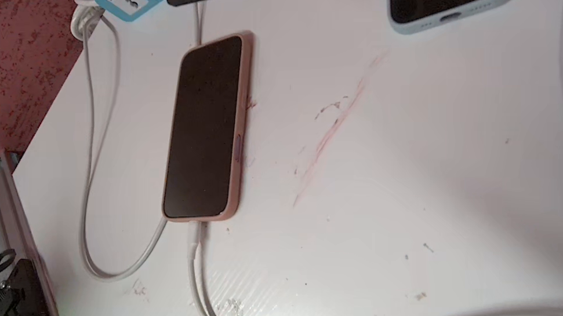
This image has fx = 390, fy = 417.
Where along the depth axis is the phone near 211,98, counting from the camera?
13.0 inches
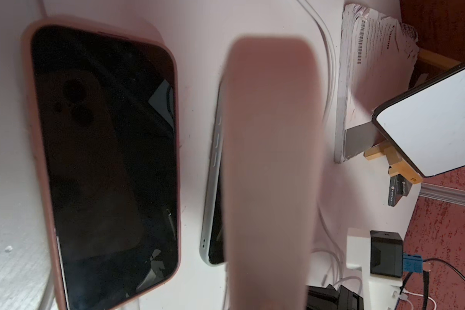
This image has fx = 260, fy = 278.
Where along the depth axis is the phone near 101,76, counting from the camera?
5.2 inches
